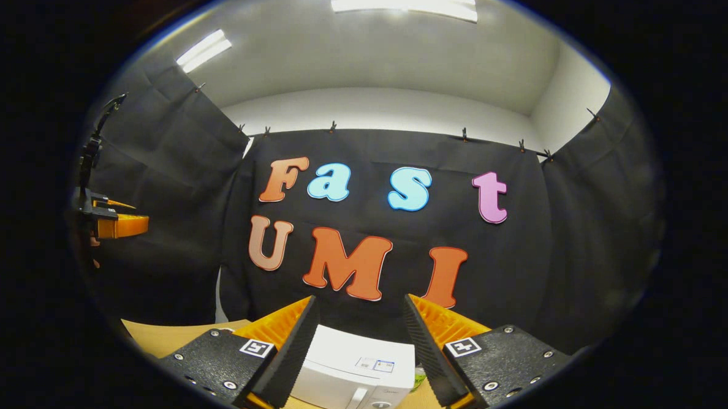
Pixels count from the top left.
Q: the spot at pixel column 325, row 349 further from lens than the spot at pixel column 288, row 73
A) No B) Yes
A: A)
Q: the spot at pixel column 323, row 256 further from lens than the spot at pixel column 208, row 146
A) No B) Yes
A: A)
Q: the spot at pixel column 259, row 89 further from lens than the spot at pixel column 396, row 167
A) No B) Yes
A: B)
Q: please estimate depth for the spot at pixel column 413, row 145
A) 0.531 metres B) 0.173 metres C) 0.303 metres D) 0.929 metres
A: D)
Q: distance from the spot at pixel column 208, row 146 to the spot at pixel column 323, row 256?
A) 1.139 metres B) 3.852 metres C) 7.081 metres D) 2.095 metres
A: A)
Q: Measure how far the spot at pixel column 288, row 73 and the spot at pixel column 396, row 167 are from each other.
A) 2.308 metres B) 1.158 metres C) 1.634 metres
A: A)
